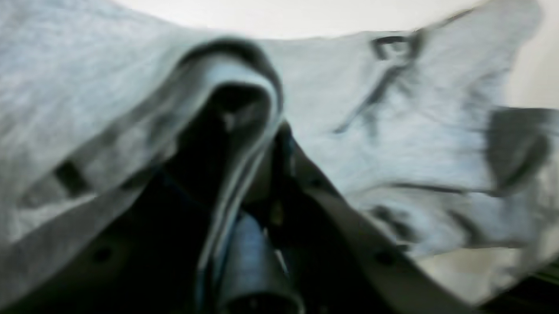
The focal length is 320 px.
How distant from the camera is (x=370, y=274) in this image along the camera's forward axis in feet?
0.196

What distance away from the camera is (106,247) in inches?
2.41

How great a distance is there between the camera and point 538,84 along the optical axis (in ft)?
1.206

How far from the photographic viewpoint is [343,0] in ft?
0.780

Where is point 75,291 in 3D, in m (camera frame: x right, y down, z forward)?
(-0.033, 0.022, 0.050)

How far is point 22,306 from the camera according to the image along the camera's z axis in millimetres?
46

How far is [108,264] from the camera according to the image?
0.186 ft

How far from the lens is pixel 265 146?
0.326ft

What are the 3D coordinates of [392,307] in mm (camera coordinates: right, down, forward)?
(18, 24, 53)

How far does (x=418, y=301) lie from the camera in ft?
0.183

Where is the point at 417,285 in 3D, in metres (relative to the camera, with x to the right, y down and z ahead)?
(0.024, 0.023, 0.060)

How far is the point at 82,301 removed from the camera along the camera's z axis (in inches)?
1.92
